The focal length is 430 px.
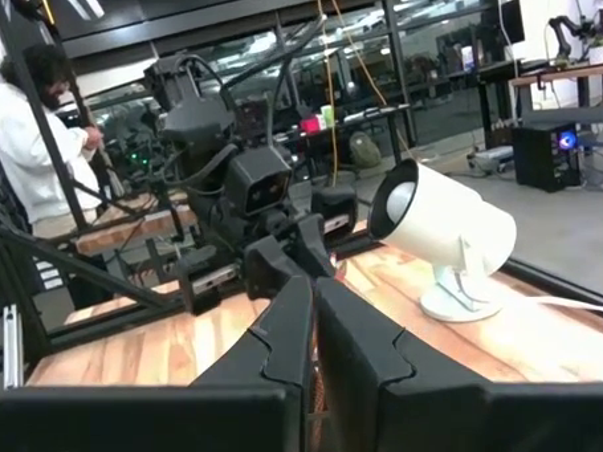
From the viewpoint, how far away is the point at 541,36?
3.688 meters

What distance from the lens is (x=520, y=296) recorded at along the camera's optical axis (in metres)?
0.559

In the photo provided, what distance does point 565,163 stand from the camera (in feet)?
10.622

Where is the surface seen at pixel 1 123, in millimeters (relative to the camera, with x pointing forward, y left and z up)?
(1723, 1252, 426)

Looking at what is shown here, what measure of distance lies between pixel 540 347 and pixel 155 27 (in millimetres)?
4852

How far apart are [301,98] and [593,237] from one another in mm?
3016

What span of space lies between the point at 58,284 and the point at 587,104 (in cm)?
404.4

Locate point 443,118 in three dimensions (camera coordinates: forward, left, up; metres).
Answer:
(4.909, -1.581, 1.202)

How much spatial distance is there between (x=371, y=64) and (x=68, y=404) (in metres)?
5.011

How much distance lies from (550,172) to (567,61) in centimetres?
92.9

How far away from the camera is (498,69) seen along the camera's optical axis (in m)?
3.778

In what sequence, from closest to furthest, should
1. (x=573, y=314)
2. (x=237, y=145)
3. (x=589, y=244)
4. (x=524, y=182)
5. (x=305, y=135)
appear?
(x=237, y=145) < (x=573, y=314) < (x=589, y=244) < (x=524, y=182) < (x=305, y=135)

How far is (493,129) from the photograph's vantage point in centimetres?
432.5

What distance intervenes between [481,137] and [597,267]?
10.019 ft

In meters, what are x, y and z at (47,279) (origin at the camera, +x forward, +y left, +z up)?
(1.768, 1.080, -0.225)

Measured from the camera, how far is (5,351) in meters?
0.648

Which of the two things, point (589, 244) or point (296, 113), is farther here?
point (296, 113)

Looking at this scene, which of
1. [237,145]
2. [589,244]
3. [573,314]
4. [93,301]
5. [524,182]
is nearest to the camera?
[237,145]

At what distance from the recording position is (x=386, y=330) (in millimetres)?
77

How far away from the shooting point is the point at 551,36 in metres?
3.588

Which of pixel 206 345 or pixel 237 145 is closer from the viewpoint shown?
pixel 237 145

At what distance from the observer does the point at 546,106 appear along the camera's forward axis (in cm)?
367.0

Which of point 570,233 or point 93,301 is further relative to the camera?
point 570,233
